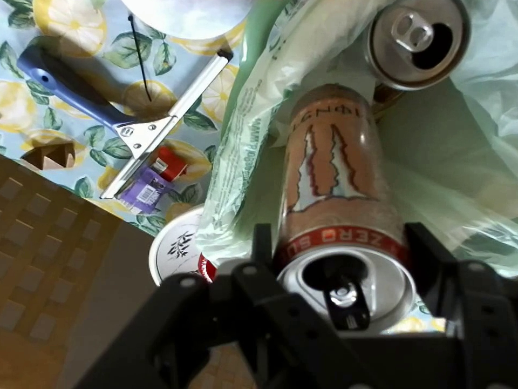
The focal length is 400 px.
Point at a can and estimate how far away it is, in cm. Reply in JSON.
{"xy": [341, 262], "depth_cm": 14.5}
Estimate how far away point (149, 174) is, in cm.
53.4
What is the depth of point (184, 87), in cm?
46.9
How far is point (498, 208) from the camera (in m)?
0.267
